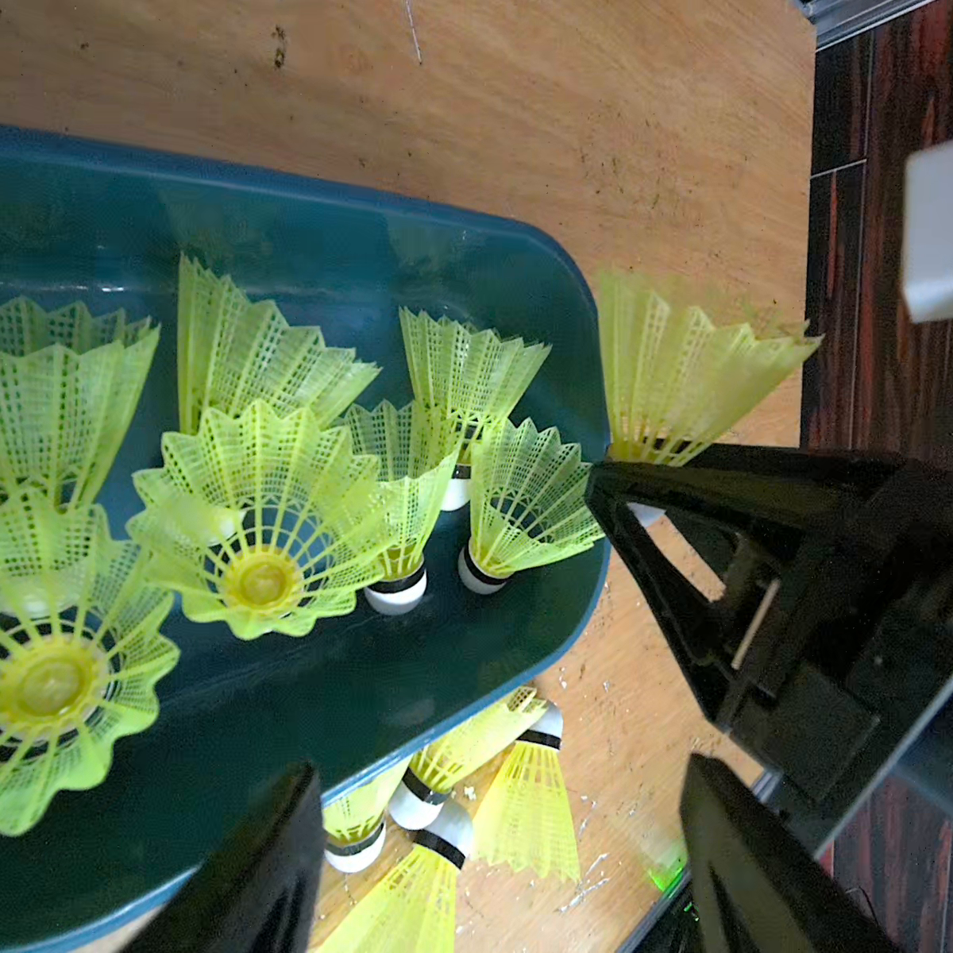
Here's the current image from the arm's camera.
distance, fingertips to the shuttlecock near column 262, row 524: 116 millimeters
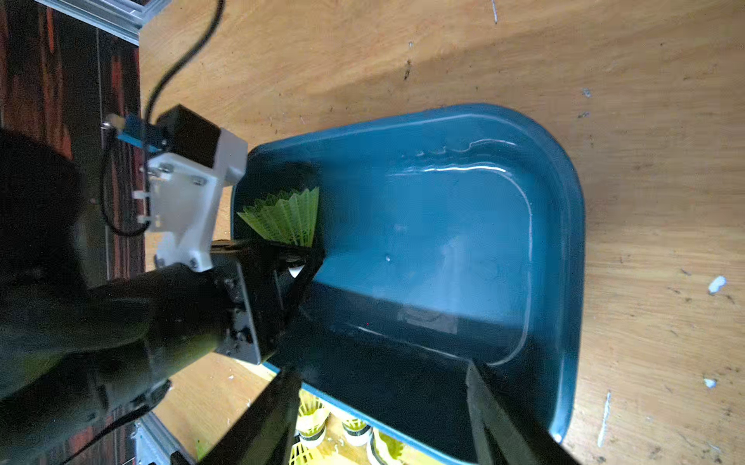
distance, fingertips to the shuttlecock near column 280, row 217: 156 millimeters
